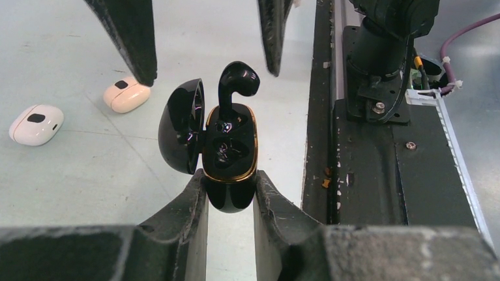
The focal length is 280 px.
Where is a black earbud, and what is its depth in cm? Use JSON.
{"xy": [240, 80], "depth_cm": 12.7}
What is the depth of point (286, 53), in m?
0.417
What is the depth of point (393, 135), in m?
0.310
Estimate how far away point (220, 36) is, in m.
0.450
